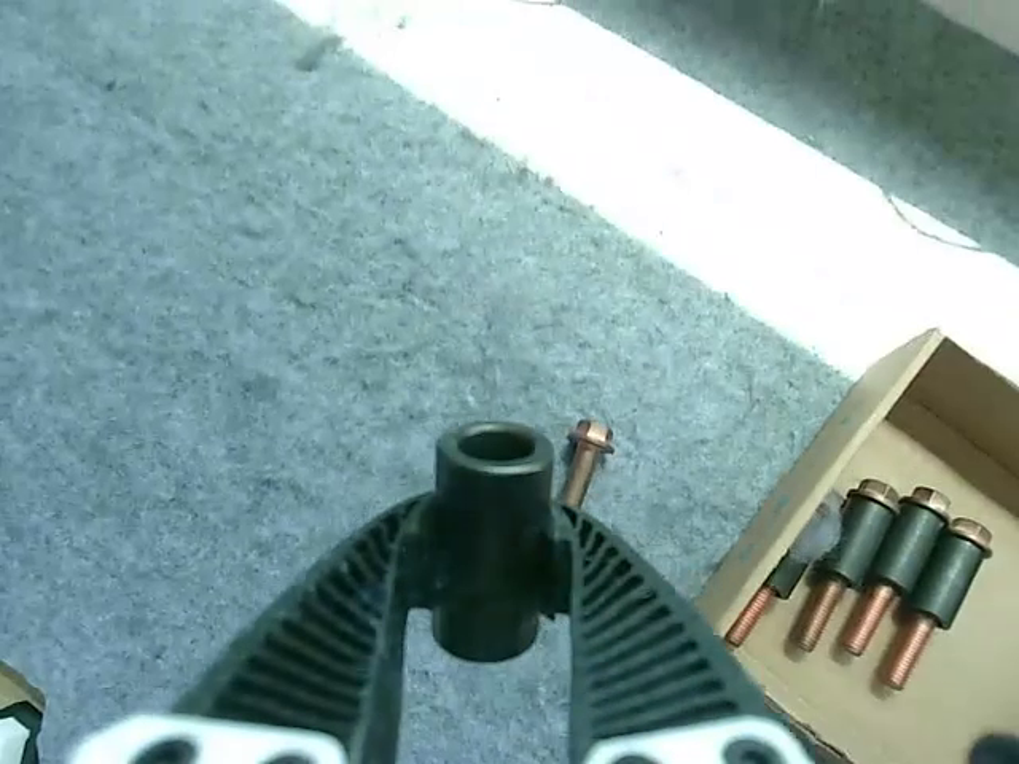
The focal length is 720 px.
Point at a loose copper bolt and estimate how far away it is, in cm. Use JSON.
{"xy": [586, 457], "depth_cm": 29.6}
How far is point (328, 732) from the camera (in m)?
0.07
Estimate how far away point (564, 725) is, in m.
0.28
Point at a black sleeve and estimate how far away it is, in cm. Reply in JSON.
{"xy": [492, 479], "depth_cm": 10.4}
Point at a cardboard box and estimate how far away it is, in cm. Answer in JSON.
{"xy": [884, 400], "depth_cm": 26.7}
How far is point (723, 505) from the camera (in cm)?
30.5
